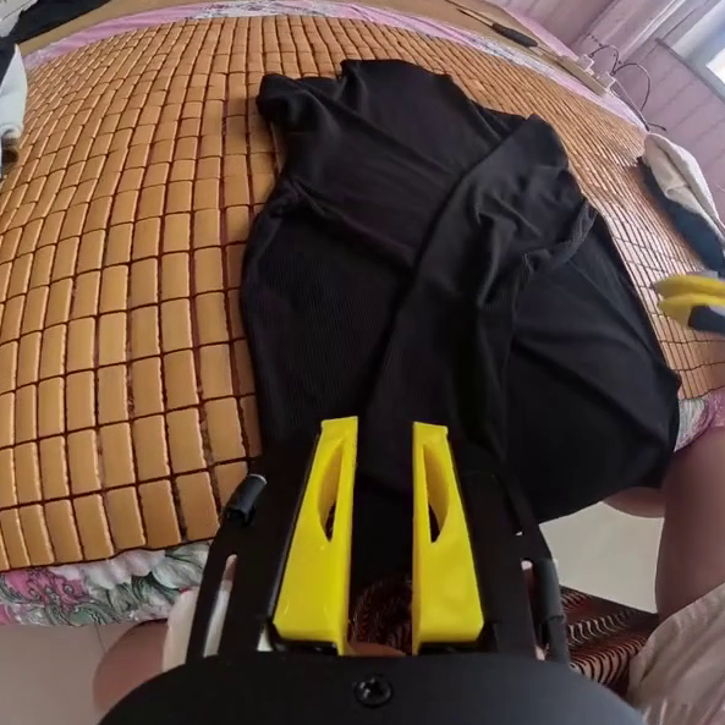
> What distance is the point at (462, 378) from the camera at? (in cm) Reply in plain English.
The point at (462, 378) is at a depth of 25.9 cm.
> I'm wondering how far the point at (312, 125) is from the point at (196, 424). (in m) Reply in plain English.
The point at (196, 424) and the point at (312, 125) sit about 0.305 m from each other.
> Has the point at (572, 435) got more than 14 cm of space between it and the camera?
Yes.
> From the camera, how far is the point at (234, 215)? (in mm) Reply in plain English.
The point at (234, 215) sits 270 mm from the camera.
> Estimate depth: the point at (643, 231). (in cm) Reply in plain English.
Along the camera's viewing axis, the point at (643, 231) is 46.2 cm out.
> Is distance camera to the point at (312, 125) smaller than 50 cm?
Yes.
